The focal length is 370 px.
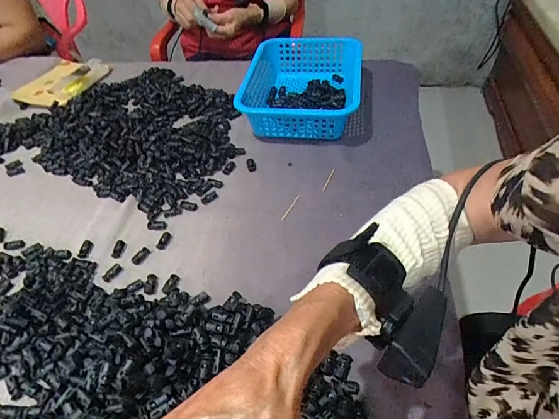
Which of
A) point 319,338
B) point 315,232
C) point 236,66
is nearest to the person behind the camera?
point 319,338

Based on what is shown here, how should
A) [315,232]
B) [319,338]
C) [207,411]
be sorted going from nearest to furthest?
1. [207,411]
2. [319,338]
3. [315,232]

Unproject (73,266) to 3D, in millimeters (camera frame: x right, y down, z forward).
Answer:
(-290, 80, 525)

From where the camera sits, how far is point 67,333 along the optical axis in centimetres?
44.3

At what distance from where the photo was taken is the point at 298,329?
210mm

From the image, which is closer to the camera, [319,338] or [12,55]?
[319,338]

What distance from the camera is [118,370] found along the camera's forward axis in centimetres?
37.9

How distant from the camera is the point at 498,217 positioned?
10.53 inches

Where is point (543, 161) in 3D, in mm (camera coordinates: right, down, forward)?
(170, -31, 241)

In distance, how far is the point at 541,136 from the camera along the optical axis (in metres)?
1.550

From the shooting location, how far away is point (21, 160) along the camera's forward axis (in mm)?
726

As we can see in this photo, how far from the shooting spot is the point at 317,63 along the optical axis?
0.857m

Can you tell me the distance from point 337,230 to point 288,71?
0.476 metres

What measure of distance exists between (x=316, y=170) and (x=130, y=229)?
1.050ft

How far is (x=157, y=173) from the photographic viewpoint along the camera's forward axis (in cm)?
65.8

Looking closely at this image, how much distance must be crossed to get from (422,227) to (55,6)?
1553 millimetres

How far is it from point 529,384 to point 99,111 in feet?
2.669

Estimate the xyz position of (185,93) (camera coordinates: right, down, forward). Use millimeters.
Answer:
(-202, -249, 802)

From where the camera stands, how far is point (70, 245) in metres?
0.568

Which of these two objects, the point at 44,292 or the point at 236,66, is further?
the point at 236,66

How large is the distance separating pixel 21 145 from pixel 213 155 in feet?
1.359

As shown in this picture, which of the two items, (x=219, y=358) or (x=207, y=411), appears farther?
(x=219, y=358)

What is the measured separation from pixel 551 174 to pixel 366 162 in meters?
0.400
